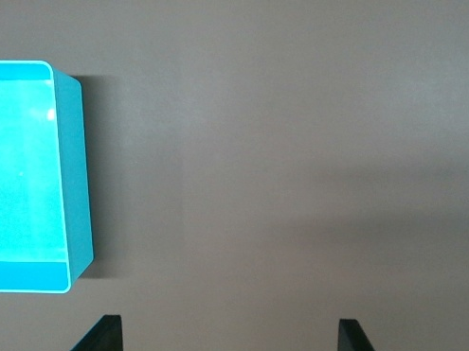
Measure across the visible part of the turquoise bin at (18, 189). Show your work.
Actual size ≈ 32.2 cm
Edges: (20, 61), (20, 291)
Size in the image = 291 − 61 = 230 px
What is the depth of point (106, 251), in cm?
61.9
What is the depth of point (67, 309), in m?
0.637
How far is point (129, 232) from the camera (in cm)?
61.3
